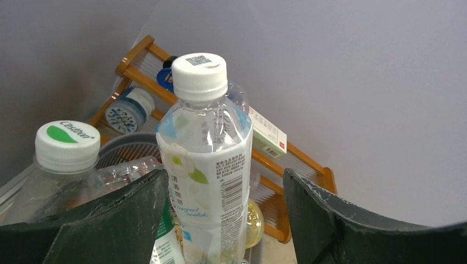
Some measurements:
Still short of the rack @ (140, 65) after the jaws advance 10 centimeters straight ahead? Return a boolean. True
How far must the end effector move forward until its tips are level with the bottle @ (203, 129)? Approximately 1.5 centimeters.
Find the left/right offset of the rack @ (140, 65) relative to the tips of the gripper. 15.3 centimeters to the left.
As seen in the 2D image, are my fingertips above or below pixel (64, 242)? Above.
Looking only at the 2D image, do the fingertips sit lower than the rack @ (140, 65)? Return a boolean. True.
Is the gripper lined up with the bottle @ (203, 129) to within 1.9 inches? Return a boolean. True
